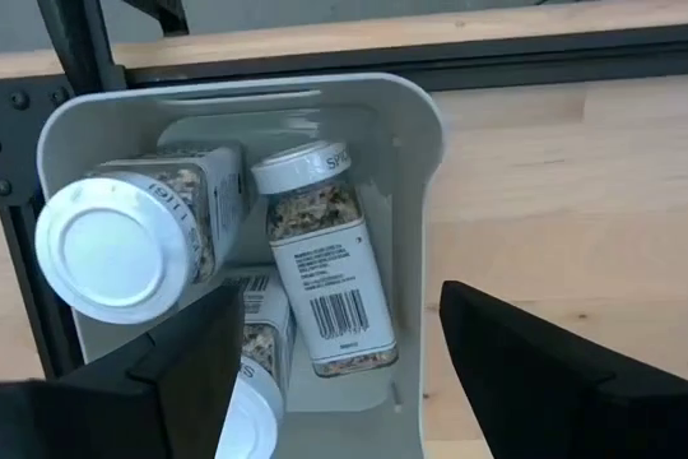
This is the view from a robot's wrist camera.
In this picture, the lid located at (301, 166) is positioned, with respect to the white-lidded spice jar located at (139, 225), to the right.
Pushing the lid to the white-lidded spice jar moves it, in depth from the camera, closer
